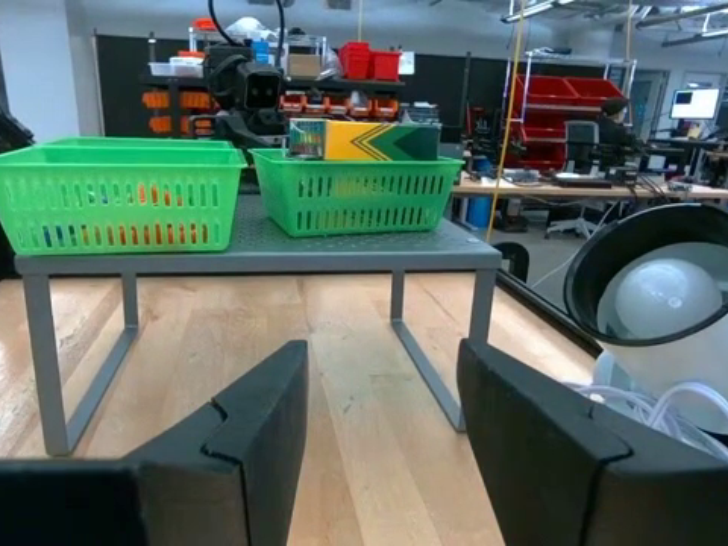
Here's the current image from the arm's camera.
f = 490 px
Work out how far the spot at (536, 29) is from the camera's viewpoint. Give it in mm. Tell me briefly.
The range from the camera to the spot at (536, 29) is 4666 millimetres.
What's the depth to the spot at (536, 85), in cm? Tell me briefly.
From where the picture was taken, the spot at (536, 85) is about 433.3 centimetres away.
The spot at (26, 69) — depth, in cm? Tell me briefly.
The estimated depth of the spot at (26, 69) from the camera is 359.5 centimetres.
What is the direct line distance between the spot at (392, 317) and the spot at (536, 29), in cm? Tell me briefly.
The distance separating the spot at (392, 317) and the spot at (536, 29) is roughly 495.3 centimetres.
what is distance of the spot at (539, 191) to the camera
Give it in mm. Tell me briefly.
The spot at (539, 191) appears at a camera distance of 2378 millimetres.
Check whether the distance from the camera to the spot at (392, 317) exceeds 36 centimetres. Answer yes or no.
Yes.
